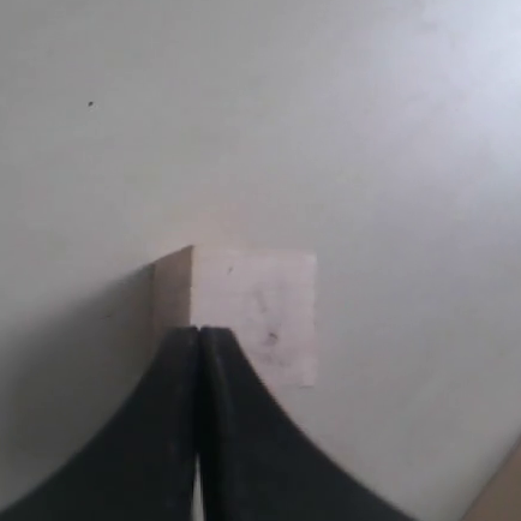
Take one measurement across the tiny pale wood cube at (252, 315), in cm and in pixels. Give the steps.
Actual size ≈ 5.2 cm
Edges: (153, 312), (313, 318)
Size in pixels = sqrt((313 - 153)^2 + (318 - 312)^2) = 160 px
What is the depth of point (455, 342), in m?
0.245
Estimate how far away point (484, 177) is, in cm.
27.0
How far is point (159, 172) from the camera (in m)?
0.211
